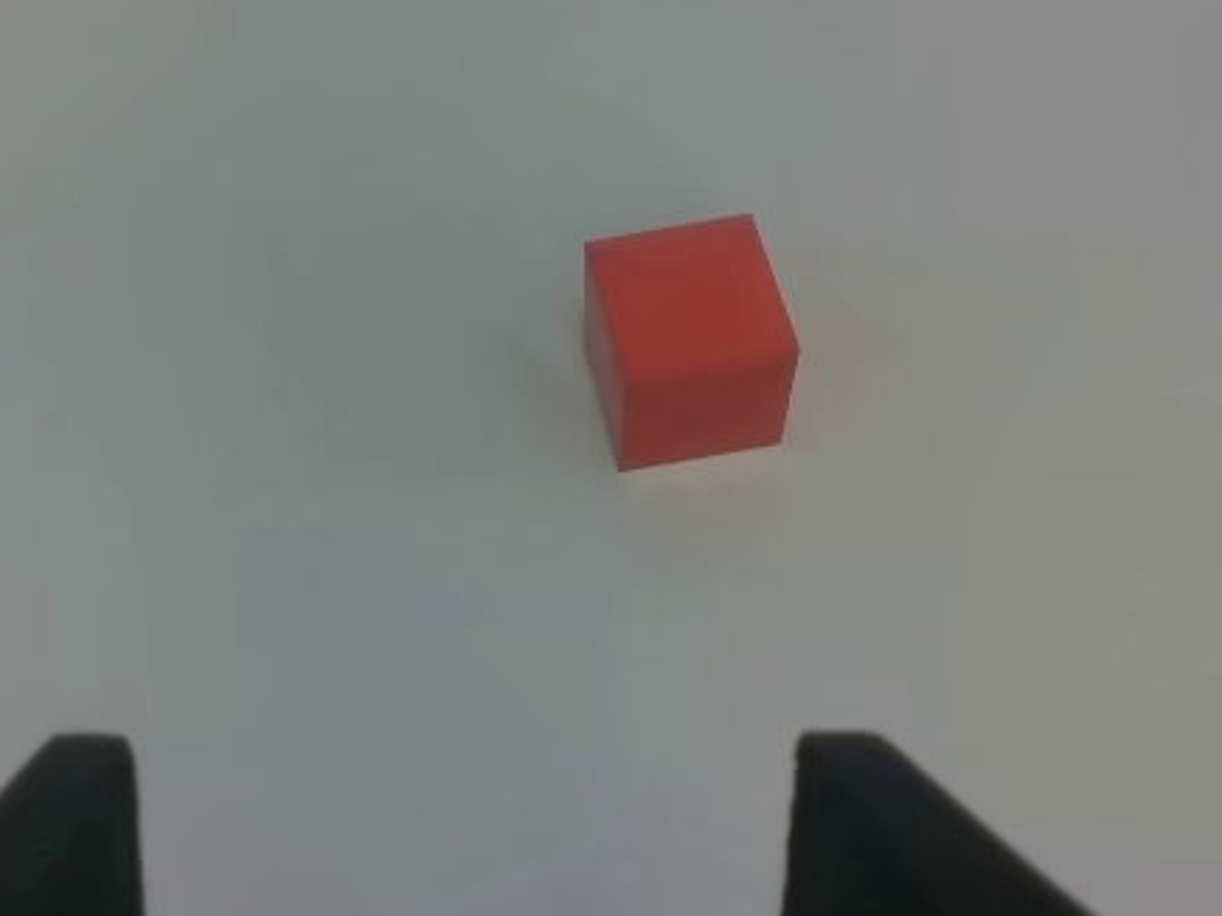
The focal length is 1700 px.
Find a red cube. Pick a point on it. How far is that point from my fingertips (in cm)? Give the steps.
Where the fingertips would meet: at (478, 791), depth ~ 12.4 cm
Red cube: at (689, 338), depth ~ 36.3 cm
Ahead = object depth - fingertip depth = 36.3 - 12.4 = 23.9 cm
Right of the fingertips ~ 5.2 cm
Down from the fingertips ~ -3.8 cm
Distance = sqrt(ahead**2 + right**2 + down**2) = sqrt(23.9**2 + 5.2**2 + (-3.8)**2) = 24.8 cm
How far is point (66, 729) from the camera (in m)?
0.361
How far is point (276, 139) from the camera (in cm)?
45.8
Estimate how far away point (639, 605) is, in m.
0.371
